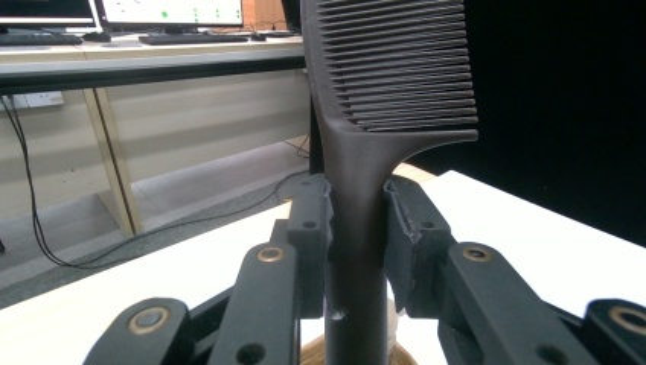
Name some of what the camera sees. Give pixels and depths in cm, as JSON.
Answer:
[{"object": "comb", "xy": [389, 69], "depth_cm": 9.1}]

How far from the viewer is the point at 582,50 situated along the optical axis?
2.044 ft

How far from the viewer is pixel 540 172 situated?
75.0 centimetres

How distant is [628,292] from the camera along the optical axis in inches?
12.54

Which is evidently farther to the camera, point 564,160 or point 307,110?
point 307,110

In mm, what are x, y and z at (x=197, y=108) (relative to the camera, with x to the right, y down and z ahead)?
(-520, -306, 1361)

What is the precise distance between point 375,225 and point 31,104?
1279mm

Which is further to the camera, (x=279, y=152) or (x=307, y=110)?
(x=279, y=152)

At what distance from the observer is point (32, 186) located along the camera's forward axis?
42.49 inches

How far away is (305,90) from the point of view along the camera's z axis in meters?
1.683

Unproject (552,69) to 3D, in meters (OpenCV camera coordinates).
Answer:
(0.469, -0.233, 0.671)

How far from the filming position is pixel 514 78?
0.742 metres

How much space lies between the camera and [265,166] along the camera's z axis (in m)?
2.052

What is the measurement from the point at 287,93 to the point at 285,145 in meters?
0.766

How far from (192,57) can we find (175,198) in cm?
91.4

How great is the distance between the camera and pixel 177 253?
36.7cm

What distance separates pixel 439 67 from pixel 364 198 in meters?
0.041

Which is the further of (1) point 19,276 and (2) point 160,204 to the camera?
(2) point 160,204
